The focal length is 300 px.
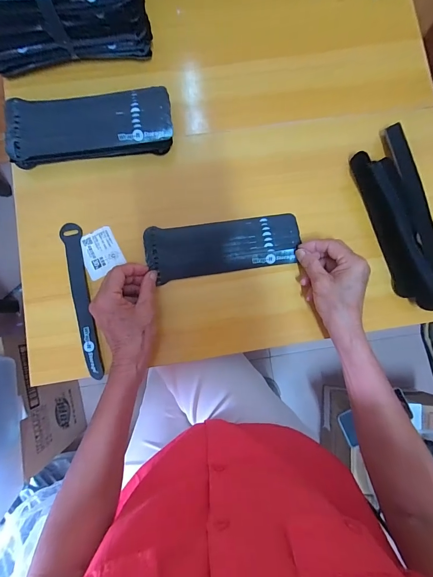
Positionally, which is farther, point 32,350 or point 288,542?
point 32,350

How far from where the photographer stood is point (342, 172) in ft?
1.36

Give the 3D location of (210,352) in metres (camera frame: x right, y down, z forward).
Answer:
(-0.008, 0.090, 0.419)

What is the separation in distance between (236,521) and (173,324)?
0.723 ft

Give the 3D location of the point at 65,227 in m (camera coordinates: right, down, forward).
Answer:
(-0.194, -0.078, 0.386)

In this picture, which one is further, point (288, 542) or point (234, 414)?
point (234, 414)

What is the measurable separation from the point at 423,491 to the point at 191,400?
0.28m

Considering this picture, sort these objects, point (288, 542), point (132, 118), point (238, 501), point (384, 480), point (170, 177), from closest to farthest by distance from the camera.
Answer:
point (288, 542) < point (238, 501) < point (384, 480) < point (132, 118) < point (170, 177)

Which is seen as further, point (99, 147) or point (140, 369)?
point (99, 147)

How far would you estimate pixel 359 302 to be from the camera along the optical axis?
338mm

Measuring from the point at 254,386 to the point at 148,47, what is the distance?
499 millimetres

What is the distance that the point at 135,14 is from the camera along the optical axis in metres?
0.35

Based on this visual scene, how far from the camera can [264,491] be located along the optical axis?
291 millimetres

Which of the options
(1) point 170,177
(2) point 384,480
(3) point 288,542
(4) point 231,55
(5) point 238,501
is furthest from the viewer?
(4) point 231,55

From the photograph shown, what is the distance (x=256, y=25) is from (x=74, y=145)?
0.34 meters

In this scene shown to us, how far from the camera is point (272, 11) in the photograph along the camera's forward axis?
1.486 feet

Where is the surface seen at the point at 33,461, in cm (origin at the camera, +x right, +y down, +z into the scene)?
(-36.4, 34.4, 59.5)

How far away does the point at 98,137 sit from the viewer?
0.38 metres

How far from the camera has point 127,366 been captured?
0.32m

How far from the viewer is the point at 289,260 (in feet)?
1.27

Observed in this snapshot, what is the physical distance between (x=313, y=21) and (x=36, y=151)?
0.45 m

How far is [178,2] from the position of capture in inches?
16.71

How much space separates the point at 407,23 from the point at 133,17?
391mm
